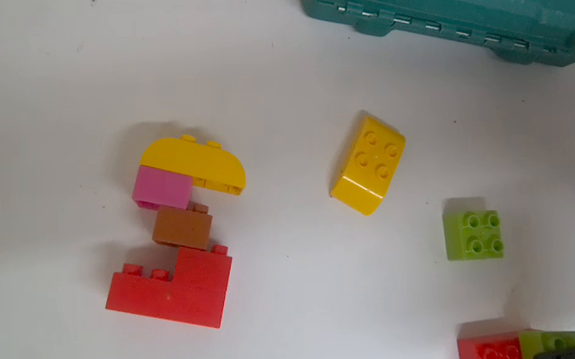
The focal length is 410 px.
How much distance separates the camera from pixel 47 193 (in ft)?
0.82

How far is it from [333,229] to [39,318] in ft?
0.62

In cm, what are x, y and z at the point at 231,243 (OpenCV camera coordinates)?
(-3.7, 3.9, 26.9)

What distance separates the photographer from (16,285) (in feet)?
0.78

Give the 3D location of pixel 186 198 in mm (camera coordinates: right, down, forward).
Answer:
(-59, 10, 238)

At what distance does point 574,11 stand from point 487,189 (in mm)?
130

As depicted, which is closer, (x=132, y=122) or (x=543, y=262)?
(x=132, y=122)

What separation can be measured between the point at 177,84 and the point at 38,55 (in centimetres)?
9.0

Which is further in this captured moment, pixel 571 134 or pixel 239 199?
pixel 571 134

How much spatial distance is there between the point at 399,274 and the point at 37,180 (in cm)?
24.4

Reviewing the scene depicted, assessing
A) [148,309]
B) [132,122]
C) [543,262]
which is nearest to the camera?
[148,309]

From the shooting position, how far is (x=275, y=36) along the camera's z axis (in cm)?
30.6

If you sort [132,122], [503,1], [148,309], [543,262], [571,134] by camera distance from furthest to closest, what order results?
[571,134] > [543,262] > [503,1] > [132,122] > [148,309]

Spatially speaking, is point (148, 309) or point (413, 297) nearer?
point (148, 309)

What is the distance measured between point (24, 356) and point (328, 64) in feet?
0.87

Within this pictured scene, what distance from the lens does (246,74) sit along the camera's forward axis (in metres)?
0.29

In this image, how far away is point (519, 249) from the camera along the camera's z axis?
31.6cm

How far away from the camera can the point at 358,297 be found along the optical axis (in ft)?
0.92

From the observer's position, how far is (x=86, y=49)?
0.27 m

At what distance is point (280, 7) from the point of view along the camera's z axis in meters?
0.31

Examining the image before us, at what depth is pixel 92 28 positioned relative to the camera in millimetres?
277

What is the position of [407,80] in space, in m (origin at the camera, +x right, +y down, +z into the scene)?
(0.091, -0.071, 0.323)

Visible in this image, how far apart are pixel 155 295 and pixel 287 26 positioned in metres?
0.20
